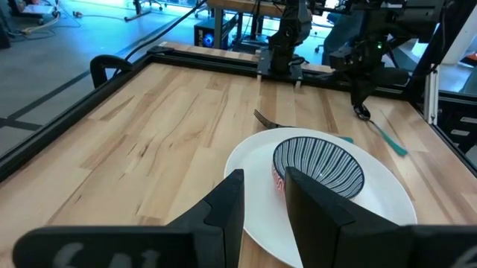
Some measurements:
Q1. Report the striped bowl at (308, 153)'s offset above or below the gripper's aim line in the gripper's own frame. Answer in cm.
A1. down: 9

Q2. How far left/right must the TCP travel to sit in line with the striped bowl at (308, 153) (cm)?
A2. right: 9

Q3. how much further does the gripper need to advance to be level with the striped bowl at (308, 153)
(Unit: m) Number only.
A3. 0.24

